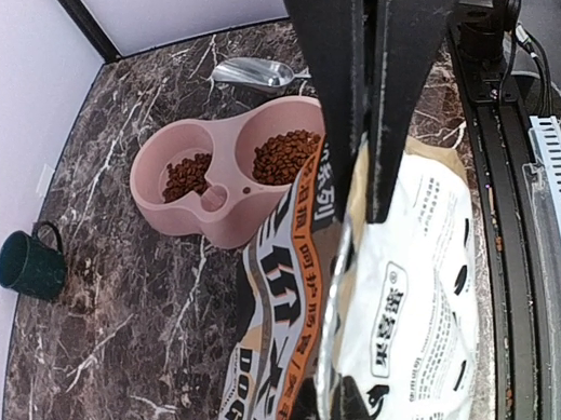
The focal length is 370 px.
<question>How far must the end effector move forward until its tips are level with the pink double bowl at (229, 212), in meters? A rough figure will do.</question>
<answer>0.29 meters</answer>
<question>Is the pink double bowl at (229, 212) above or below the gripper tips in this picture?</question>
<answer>above</answer>
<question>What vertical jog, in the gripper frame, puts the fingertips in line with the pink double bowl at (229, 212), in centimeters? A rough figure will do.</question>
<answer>9 centimeters down</answer>
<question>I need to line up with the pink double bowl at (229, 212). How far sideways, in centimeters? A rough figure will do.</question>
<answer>10 centimeters to the left</answer>
